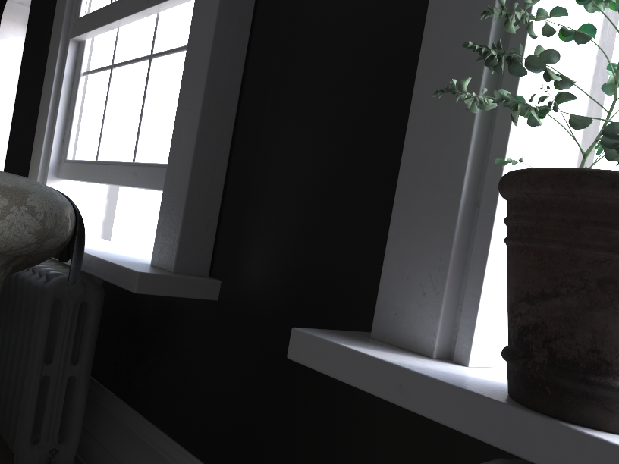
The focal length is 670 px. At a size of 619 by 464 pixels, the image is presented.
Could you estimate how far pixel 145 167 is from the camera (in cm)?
265

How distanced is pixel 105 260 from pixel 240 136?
615 millimetres

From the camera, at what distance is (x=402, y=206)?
1.42 m

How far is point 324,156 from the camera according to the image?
1.87m

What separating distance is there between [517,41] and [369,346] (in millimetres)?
647

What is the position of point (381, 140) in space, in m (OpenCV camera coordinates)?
(0.18, -0.23, 1.70)

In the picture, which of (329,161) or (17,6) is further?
(17,6)

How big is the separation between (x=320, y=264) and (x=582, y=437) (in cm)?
100

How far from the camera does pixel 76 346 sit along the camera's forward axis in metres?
2.60

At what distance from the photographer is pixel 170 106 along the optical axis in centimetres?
261

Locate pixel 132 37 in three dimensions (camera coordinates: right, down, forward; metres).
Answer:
(-0.79, -0.87, 3.00)

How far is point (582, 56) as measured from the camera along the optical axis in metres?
1.55

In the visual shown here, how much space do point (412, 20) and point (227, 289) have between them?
39.4 inches

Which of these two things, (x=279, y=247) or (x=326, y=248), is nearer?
(x=326, y=248)

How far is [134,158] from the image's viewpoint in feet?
9.15

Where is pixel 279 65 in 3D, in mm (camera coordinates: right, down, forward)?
(-94, -519, 2109)

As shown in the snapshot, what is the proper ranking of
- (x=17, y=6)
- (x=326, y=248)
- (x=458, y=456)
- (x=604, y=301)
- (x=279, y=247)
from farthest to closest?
(x=17, y=6) > (x=279, y=247) > (x=326, y=248) > (x=458, y=456) > (x=604, y=301)

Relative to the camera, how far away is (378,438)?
5.16 ft

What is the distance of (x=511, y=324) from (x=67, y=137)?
9.65 feet

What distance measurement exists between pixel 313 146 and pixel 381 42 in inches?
13.5

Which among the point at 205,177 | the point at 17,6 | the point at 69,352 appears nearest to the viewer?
the point at 205,177

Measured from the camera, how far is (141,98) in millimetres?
2835

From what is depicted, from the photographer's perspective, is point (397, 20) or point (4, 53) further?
point (4, 53)
